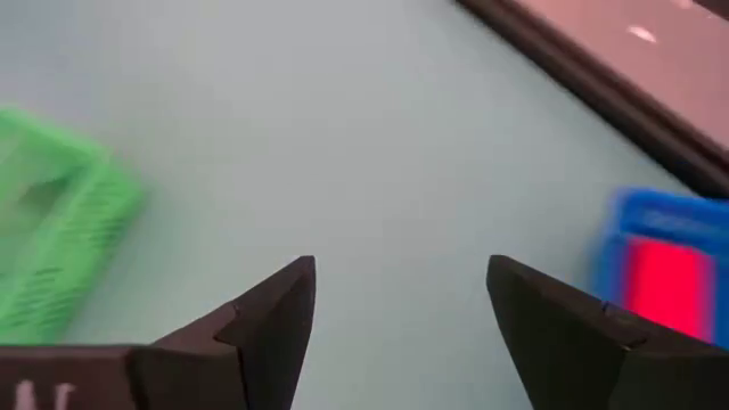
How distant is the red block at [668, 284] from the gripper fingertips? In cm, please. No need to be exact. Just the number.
15

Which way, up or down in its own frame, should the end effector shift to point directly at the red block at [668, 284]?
down

